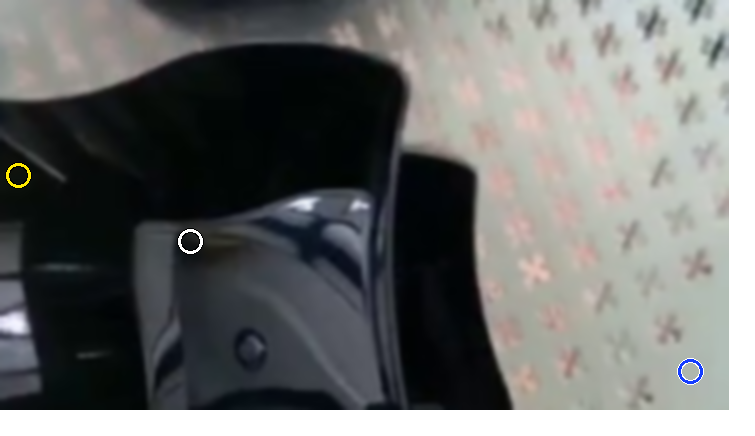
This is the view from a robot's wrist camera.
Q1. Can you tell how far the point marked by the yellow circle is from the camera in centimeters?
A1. 15.3

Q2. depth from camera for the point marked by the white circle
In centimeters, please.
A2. 13.9

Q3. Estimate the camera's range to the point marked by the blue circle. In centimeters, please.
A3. 17.9

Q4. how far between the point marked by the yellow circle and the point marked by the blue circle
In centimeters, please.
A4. 15.0

